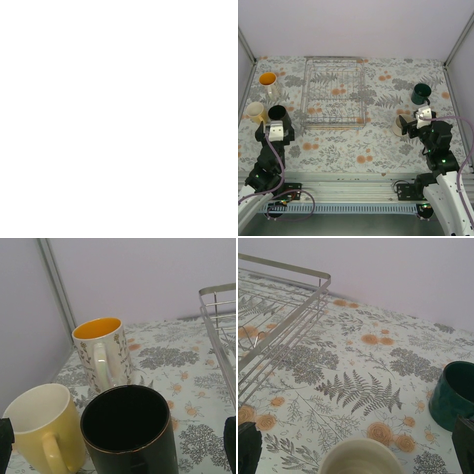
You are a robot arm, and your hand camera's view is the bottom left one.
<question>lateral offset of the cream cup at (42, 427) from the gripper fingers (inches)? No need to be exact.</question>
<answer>3 inches to the left</answer>
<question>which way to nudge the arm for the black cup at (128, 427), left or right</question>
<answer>right</answer>
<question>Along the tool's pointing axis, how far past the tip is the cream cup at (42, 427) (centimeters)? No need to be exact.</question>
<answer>10 centimeters</answer>
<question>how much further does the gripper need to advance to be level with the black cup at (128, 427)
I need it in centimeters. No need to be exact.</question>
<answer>12 centimeters</answer>
